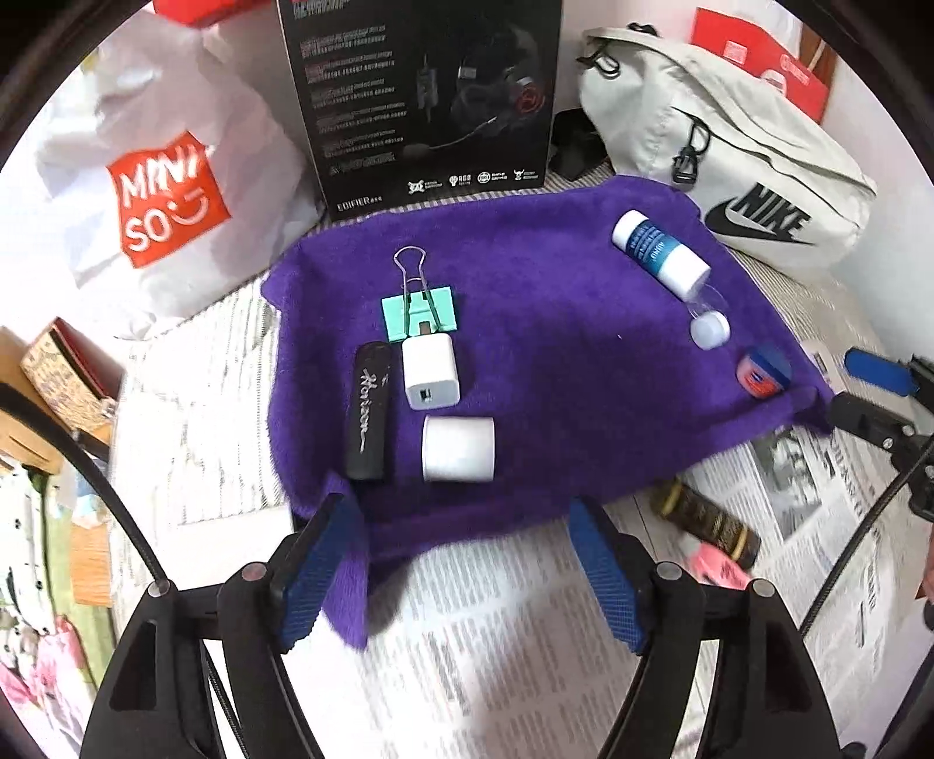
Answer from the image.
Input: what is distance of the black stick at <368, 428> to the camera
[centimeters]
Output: 17.6 cm
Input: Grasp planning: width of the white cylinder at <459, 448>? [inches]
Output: 1.2 in
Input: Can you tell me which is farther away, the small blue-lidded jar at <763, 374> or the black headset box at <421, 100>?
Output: the black headset box
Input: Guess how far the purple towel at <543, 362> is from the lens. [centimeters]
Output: 20.3 cm
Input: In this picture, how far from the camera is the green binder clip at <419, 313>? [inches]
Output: 8.1 in
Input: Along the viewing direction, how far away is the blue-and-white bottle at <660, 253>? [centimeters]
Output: 21.3 cm
